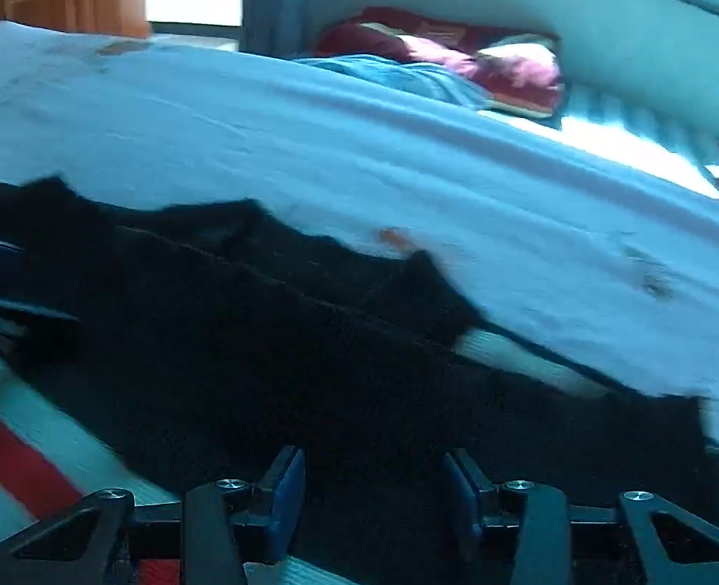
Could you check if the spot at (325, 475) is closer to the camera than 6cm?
no
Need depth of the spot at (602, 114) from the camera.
It's roughly 130.4cm from the lens.
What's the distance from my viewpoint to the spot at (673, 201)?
Looks like 32.0cm.
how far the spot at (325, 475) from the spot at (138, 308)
My estimate is 10.1cm.
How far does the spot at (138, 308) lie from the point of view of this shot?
Somewhere near 20.0cm.
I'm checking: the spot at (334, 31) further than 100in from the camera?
no
